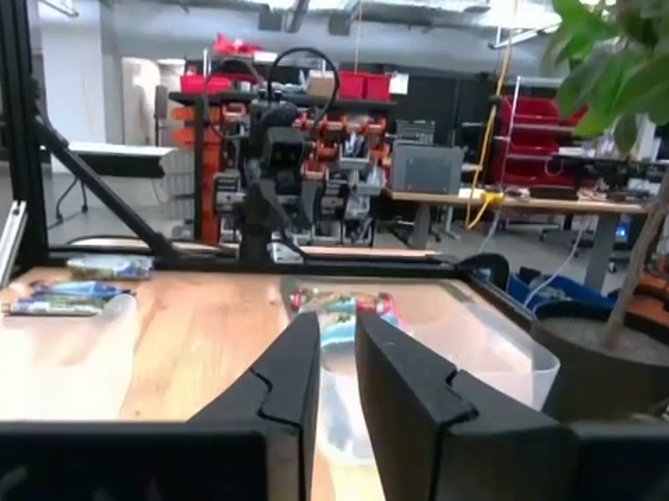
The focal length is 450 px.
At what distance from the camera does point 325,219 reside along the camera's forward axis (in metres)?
0.627

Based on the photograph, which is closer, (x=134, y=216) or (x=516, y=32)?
(x=134, y=216)

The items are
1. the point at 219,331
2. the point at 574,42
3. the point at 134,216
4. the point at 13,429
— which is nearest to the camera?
the point at 13,429

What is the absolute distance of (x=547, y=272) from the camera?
324.3 cm

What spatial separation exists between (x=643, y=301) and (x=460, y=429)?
310.8 cm

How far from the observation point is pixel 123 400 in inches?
15.43

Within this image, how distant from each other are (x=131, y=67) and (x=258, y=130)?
15.964ft

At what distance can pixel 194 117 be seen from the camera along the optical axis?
244.5 cm

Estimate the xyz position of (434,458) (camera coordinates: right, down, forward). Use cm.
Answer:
(1.3, 2.8, 6.2)

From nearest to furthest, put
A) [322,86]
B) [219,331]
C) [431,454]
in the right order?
[431,454], [219,331], [322,86]

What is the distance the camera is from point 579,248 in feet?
12.394

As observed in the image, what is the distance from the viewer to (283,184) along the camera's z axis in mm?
579

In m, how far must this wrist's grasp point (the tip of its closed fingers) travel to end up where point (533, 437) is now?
0.071

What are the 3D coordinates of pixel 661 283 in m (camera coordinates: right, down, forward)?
(1.788, 0.181, 2.642)

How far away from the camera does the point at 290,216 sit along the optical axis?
0.590 metres

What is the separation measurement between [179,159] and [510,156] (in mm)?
2626

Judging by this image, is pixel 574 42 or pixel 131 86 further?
pixel 131 86

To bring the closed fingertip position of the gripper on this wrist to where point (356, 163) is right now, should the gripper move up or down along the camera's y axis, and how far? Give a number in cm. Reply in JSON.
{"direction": "up", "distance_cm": 44.3}

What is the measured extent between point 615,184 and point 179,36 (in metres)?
4.176

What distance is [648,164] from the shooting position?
3.032 metres

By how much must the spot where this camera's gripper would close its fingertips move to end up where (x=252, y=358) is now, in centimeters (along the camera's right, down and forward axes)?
(-9.1, 9.9, 37.8)

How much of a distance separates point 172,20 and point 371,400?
5353 mm

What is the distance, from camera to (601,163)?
3296mm

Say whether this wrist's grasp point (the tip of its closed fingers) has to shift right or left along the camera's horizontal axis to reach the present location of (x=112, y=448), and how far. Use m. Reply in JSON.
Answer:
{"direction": "left", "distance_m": 0.018}

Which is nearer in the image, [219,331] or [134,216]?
[219,331]

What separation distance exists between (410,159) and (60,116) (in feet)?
13.826

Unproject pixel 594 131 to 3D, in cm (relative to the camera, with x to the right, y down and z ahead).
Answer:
(19.4, -9.0, 35.8)
